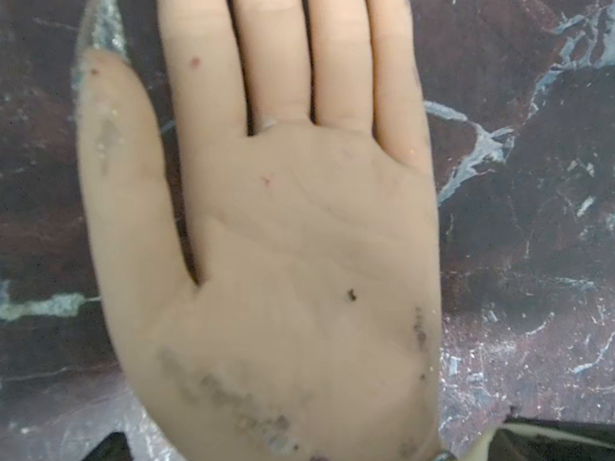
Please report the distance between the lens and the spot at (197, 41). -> 3.8 inches
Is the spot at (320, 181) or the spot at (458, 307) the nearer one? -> The spot at (320, 181)
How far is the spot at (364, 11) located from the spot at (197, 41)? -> 1.9 inches
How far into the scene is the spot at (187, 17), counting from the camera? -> 3.8 inches
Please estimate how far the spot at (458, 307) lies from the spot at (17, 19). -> 6.3 inches
